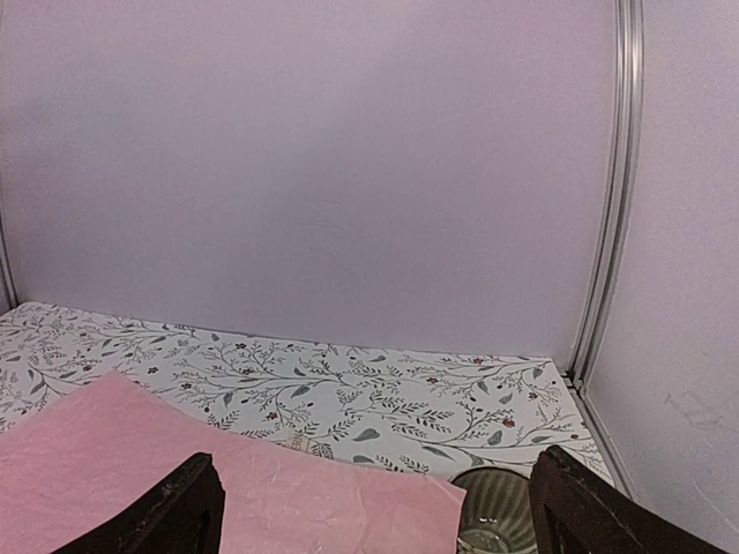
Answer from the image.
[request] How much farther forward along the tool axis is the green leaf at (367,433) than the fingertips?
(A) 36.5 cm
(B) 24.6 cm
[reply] (B) 24.6 cm
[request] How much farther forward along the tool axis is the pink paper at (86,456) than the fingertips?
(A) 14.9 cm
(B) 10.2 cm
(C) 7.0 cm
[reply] (A) 14.9 cm
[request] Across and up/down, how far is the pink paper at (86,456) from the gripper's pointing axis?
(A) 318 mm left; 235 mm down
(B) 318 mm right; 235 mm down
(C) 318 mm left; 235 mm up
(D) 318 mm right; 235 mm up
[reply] (A) 318 mm left; 235 mm down
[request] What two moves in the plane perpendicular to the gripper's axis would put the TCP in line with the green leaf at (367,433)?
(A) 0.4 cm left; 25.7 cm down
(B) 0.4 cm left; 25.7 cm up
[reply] (A) 0.4 cm left; 25.7 cm down
